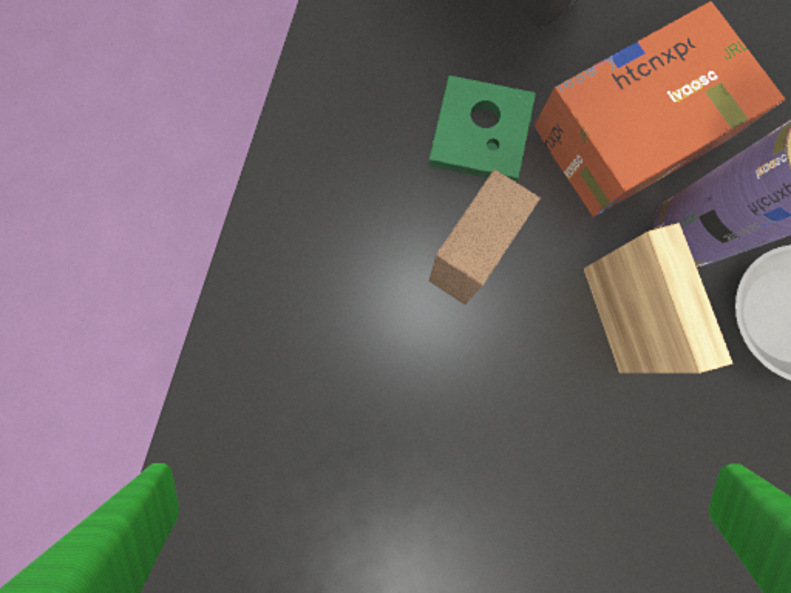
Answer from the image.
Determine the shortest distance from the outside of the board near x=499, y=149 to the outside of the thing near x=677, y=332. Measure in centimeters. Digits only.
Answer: 7.8
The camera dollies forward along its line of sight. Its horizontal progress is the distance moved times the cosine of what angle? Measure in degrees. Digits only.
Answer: 81
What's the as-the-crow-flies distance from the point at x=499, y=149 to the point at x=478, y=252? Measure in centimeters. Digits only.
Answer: 12.0
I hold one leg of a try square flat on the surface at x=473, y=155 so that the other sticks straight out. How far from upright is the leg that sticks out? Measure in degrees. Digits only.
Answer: 0
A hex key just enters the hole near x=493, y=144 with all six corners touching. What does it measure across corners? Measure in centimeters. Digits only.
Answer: 0.9
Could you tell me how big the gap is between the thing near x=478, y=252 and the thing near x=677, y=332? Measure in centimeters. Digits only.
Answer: 5.6
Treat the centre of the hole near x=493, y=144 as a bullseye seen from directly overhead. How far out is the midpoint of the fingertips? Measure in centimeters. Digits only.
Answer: 19.3
